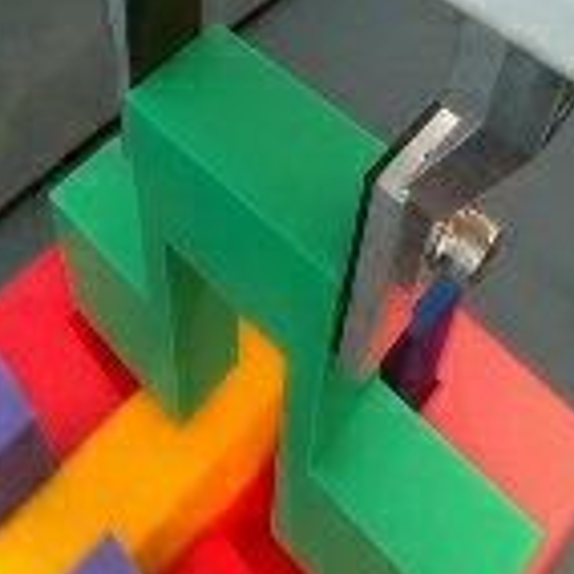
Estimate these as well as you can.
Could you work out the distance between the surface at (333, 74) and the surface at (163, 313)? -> About 0.301 m.
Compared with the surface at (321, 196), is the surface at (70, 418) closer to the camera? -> No.
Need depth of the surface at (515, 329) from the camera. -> About 0.358 m.
